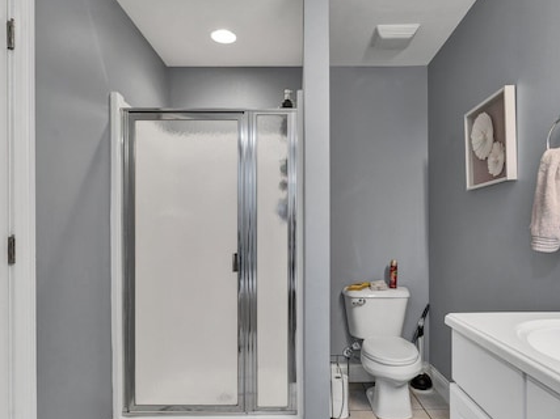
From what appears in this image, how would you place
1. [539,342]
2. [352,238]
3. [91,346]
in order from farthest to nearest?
[352,238] → [91,346] → [539,342]

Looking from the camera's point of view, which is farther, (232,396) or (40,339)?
(232,396)

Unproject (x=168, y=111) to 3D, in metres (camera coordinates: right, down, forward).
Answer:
(-0.61, -0.53, 2.21)

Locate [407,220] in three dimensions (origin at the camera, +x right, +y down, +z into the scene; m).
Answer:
(0.99, 0.09, 2.96)

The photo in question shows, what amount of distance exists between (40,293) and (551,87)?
220cm

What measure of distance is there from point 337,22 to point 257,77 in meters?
0.88

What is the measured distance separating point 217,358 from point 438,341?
1603mm

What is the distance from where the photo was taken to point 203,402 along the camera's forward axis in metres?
2.12

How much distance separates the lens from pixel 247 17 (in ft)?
7.96

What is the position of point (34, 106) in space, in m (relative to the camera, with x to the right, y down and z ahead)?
(-0.94, -0.39, 1.56)

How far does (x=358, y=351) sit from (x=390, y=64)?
2207mm

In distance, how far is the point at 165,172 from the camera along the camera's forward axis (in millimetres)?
2205

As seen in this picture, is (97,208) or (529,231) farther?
(97,208)

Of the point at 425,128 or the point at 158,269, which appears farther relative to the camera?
the point at 425,128

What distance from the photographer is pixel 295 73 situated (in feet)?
10.4

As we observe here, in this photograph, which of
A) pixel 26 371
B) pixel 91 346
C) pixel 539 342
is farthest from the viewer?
pixel 91 346

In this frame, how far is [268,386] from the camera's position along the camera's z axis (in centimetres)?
210

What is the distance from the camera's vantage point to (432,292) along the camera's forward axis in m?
2.84

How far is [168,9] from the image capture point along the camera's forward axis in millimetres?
2375

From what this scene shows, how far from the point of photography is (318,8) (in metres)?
2.03

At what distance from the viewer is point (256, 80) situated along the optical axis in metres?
3.16

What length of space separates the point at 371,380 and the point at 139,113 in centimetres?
244

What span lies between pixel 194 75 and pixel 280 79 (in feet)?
2.24
